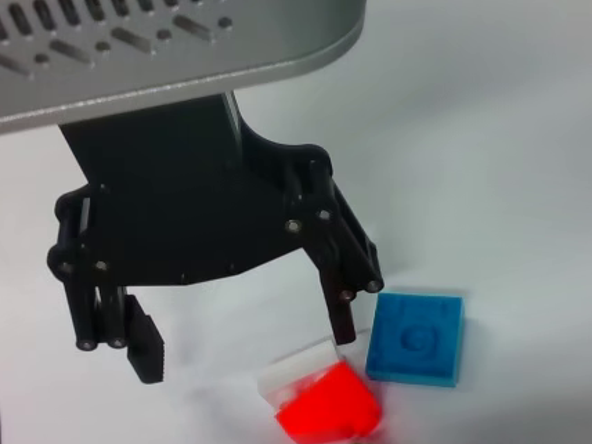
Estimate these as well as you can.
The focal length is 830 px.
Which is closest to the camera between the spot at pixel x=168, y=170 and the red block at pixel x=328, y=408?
The spot at pixel x=168, y=170

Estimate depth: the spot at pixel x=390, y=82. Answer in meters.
Around 0.365 m

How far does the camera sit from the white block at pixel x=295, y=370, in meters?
Around 0.299 m

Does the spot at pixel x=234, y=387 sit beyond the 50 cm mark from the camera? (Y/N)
N

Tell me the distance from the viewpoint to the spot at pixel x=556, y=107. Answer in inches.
Around 13.1 in

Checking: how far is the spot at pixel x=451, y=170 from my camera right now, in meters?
Around 0.334 m

